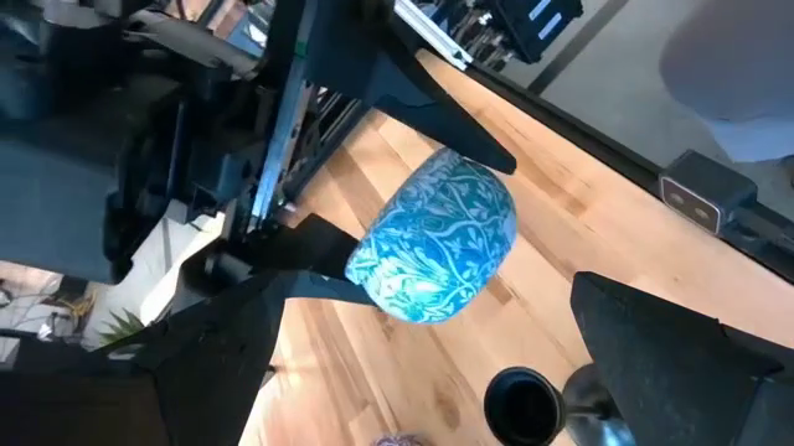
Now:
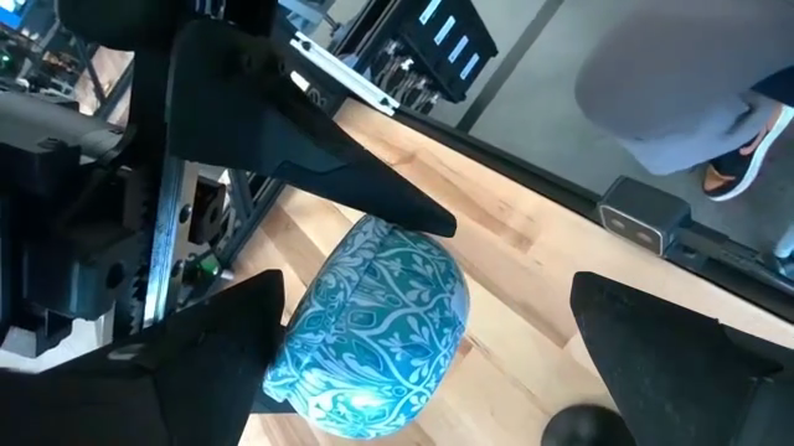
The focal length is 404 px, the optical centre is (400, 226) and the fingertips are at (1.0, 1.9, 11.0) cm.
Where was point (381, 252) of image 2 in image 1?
[453, 176]
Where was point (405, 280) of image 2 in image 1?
[470, 200]
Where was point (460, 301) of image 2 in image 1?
[511, 226]
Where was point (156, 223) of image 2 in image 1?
[273, 136]
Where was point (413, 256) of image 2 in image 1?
[478, 183]
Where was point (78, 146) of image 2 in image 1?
[231, 66]
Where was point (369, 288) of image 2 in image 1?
[441, 201]
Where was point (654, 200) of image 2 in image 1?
[718, 176]
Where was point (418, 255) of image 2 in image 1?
[482, 183]
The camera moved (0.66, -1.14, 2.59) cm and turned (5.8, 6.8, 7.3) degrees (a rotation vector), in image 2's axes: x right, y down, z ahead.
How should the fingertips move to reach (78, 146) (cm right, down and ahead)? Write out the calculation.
In image 1: (231, 66)
Lens distortion: small
Without the rotation = (231, 66) rotated by (-5.8, -6.8, -7.3) degrees = (161, 130)
Parallax in x = 161 - 78 = 83 px
Pixels from centre = 161 - 400 = -239 px
Depth = (focal length * move right - pixels from centre * move ahead) / parallax = (404 * 0.66 - (-239) * 2.59) / 83 = (266.64 - (-619.01)) / 83 = 885.65 / 83 = 10.7 cm
Right of the camera = (x - centre x) * depth / focal length = (78 - 400) * 10.7 / 404 = -8.5 cm
Down from the camera = (y - centre y) * depth / focal length = (146 - 226) * 10.7 / 404 = -2.1 cm
Offset = (right, down, depth) - fingertips = (-8.5, -2.1, 10.7) - (1.0, 1.9, 11.0) = (-9.5, -4.0, -0.3) cm
Would closing now pinch that exact spot? no
